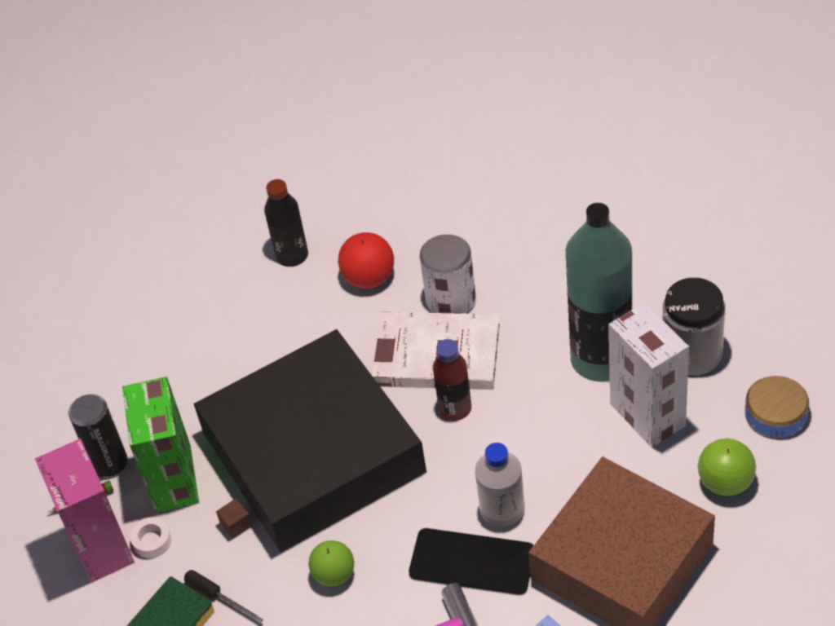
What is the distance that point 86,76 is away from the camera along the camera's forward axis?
2995 mm

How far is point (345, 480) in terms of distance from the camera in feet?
7.69

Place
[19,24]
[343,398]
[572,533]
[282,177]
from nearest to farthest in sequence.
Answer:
[572,533] < [343,398] < [282,177] < [19,24]

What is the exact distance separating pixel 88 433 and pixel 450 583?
0.53 m

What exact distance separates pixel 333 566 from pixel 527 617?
25.8cm

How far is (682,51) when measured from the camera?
9.496 ft

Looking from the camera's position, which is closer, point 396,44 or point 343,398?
point 343,398

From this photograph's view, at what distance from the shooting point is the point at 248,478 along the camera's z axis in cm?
236.0

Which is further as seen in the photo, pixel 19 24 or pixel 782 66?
pixel 19 24

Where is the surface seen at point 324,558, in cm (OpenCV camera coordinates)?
(-12.0, 31.8, 229.4)

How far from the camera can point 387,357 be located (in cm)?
253.0

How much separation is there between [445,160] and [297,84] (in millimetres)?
313

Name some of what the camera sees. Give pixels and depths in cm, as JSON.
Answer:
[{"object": "bottle", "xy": [500, 486], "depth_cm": 229.0}, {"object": "block", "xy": [234, 518], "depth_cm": 237.2}]

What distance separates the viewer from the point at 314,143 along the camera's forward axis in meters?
2.84

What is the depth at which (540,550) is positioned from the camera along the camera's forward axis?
225.4cm

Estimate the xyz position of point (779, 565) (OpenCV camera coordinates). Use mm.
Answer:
(466, 325, 2287)

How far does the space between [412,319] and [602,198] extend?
372mm

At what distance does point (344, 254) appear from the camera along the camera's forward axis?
8.534 feet
